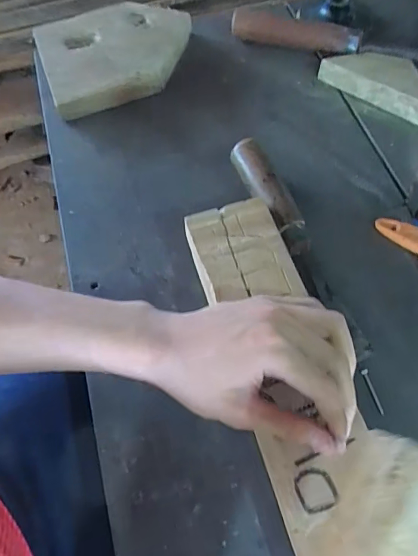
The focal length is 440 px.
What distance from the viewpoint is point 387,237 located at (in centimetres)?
40.0

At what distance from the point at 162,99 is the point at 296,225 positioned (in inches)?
9.46

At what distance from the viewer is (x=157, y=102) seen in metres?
0.513

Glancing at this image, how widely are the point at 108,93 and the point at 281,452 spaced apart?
1.318 ft

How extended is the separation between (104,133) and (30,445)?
1.060ft

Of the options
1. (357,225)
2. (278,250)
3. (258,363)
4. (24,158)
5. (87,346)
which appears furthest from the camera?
(24,158)

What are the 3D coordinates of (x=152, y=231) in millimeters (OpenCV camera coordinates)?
(-52, -44, 421)

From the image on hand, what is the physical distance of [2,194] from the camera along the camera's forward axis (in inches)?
54.55

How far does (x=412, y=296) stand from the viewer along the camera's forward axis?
0.374 meters

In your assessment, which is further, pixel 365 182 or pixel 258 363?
pixel 365 182

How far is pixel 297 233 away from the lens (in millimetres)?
386

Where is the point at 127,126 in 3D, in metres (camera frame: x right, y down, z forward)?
(-0.089, -0.165, 0.499)

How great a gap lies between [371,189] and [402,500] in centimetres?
31.4

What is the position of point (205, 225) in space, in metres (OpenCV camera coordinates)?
(-0.002, -0.044, 0.375)

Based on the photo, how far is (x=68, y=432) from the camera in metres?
0.360

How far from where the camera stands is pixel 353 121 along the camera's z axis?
480mm

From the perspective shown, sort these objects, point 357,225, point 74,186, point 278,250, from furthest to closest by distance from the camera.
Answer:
1. point 74,186
2. point 357,225
3. point 278,250

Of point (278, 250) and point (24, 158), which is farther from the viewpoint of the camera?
point (24, 158)

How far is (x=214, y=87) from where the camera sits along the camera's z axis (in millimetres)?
521

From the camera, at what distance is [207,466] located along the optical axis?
1.052ft

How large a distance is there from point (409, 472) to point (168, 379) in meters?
0.151

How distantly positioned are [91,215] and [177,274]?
0.357ft

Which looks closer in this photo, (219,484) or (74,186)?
(219,484)
